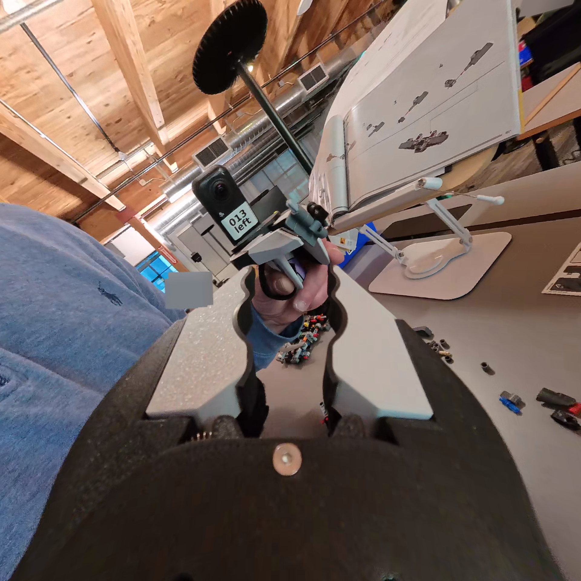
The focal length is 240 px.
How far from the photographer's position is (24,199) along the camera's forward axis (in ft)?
10.63

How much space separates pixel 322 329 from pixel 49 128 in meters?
3.92

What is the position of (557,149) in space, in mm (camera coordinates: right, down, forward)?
(2110, -1112, 1928)

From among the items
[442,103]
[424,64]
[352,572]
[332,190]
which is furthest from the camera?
[332,190]

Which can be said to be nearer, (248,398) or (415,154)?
(248,398)

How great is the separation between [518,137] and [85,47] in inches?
140.97

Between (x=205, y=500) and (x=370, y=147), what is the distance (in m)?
0.48

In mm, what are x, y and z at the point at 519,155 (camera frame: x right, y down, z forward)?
(2348, -1381, 2497)

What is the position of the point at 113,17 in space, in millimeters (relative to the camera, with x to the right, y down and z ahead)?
(-1387, -2143, 1911)

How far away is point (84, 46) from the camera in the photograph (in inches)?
89.07

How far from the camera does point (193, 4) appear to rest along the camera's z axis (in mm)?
2664

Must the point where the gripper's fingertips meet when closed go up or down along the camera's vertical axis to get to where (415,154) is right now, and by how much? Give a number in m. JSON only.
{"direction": "up", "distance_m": 0.178}

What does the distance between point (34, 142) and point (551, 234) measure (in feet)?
11.59

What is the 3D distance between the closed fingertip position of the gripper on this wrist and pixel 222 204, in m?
0.17

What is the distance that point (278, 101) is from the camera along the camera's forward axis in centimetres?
486.4

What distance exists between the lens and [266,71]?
4.57 meters

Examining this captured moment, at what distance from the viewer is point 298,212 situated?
0.15 m

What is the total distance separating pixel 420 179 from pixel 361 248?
1.544 ft

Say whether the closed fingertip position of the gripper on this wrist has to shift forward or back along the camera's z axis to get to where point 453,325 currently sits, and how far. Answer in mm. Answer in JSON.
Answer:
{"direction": "forward", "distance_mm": 190}

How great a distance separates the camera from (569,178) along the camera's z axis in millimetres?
417

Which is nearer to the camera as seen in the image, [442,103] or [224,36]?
[442,103]

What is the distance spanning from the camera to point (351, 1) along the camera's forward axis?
479.5cm

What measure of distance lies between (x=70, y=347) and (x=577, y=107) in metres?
1.97

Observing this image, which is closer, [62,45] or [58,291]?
[58,291]

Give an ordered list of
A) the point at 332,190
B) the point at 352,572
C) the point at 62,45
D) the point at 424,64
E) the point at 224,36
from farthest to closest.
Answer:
the point at 62,45, the point at 224,36, the point at 332,190, the point at 424,64, the point at 352,572

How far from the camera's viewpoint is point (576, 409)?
0.20m

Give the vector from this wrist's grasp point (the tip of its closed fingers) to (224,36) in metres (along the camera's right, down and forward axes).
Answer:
(-0.260, -0.982, 0.804)
